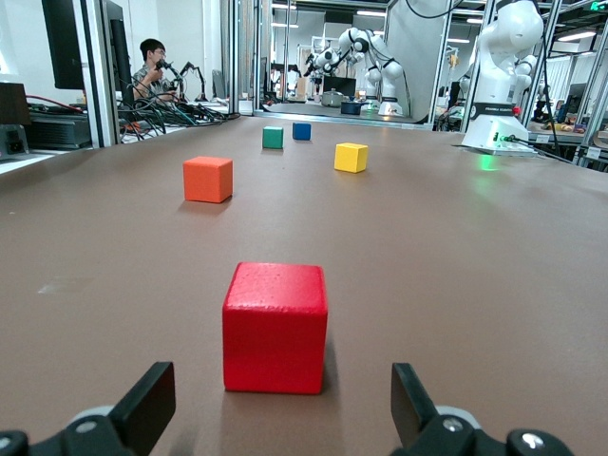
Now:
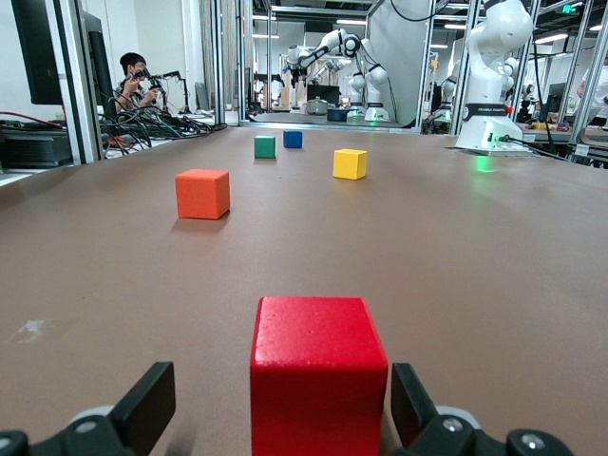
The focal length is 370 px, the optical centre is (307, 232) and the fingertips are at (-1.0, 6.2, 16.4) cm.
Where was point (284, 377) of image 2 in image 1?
[248, 318]
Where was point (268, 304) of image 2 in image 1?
[244, 267]
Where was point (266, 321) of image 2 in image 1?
[240, 279]
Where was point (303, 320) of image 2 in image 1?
[269, 279]
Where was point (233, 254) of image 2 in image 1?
[230, 233]
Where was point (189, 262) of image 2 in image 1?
[190, 238]
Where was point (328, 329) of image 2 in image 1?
[287, 286]
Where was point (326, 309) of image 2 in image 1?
[289, 272]
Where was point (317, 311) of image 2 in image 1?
[282, 273]
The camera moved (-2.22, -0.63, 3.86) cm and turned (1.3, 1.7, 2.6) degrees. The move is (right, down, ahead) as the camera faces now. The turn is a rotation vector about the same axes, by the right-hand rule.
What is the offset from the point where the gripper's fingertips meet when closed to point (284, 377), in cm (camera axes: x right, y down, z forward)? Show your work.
Same point in image 1: (248, 318)
Lens distortion: small
Corrected for the turn = (248, 318) rotated by (-1.3, -1.7, -2.6) degrees = (241, 330)
Disparity in y = 330 - 377 = -47 px
Pixels from centre = 330 - 232 = 98 px
Depth = (focal length × move down - pixels from centre × move ahead) / disparity = (370 × (-0.63) - 98 × 3.86) / (-47) = (-233.1 - 378.28) / (-47) = -611.38 / (-47) = 13.0 cm
Right of the camera = (x - centre x) × depth / focal length = (284 - 307) × 13.0 / 370 = -0.8 cm
Down from the camera = (y - centre y) × depth / focal length = (377 - 232) × 13.0 / 370 = 5.1 cm
Offset = (right, down, depth) - fingertips = (-0.8, 5.1, 13.0) - (-1.0, 6.2, 16.4) = (0.2, -1.1, -3.4) cm
Between the fingers? maybe
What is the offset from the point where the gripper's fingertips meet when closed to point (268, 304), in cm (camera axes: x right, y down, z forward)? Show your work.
Same point in image 1: (244, 267)
Lens distortion: small
Corrected for the turn = (244, 267) rotated by (-1.3, -1.7, -2.6) degrees = (234, 279)
Disparity in x = 234 - 268 = -34 px
Pixels from centre = 234 - 307 = -73 px
Depth = (focal length × move right - pixels from centre × move ahead) / disparity = (370 × (-2.22) - (-73) × 3.86) / (-34) = (-821.4 - (-281.78)) / (-34) = -539.62 / (-34) = 15.9 cm
Right of the camera = (x - centre x) × depth / focal length = (268 - 307) × 15.9 / 370 = -1.7 cm
Down from the camera = (y - centre y) × depth / focal length = (304 - 232) × 15.9 / 370 = 3.1 cm
Offset = (right, down, depth) - fingertips = (-1.7, 3.1, 15.9) - (-1.0, 6.2, 16.4) = (-0.7, -3.1, -0.5) cm
Between the fingers? no
